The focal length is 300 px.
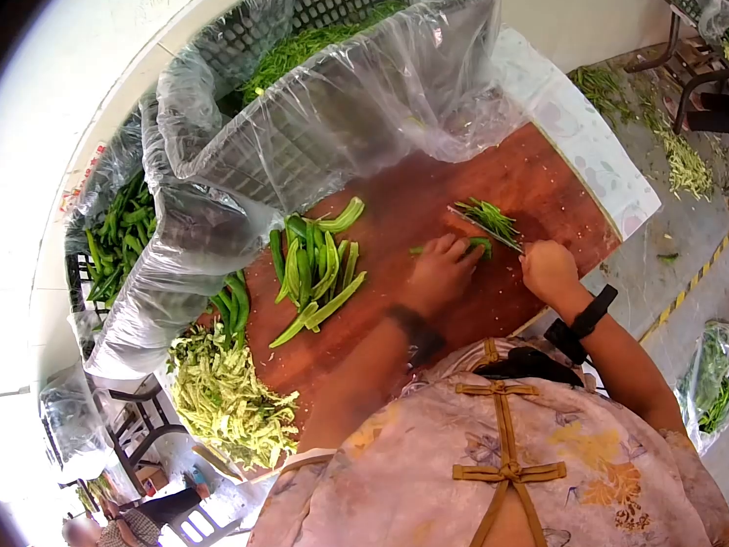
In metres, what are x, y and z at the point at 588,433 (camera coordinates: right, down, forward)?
(0.172, 0.126, 0.163)

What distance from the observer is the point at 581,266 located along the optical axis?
16.76 inches

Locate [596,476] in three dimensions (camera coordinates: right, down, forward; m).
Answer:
(0.158, 0.144, 0.127)

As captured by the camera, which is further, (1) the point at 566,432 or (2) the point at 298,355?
(2) the point at 298,355

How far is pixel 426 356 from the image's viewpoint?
1.425ft

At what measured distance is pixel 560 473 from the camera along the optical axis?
14.3cm

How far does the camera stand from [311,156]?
0.445 meters

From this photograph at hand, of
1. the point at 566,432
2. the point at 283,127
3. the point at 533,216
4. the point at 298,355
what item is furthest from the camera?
the point at 298,355

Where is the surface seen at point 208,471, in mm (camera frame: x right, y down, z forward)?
(-995, 1136, 1337)

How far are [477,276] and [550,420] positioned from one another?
0.298 metres

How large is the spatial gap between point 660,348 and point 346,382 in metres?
1.535

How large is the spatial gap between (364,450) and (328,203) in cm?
42.9

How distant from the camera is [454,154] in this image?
0.458m

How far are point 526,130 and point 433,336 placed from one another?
0.429 meters

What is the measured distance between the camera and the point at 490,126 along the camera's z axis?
0.443m

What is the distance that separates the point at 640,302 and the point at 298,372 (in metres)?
1.412

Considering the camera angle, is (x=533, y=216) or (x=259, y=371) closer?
(x=533, y=216)

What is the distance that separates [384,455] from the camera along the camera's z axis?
218mm

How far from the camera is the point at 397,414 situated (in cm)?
24.7

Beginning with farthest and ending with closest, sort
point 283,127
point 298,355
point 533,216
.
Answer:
point 298,355
point 533,216
point 283,127

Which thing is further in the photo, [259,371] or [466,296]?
[259,371]

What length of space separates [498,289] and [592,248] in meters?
0.199

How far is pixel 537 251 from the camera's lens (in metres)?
0.353
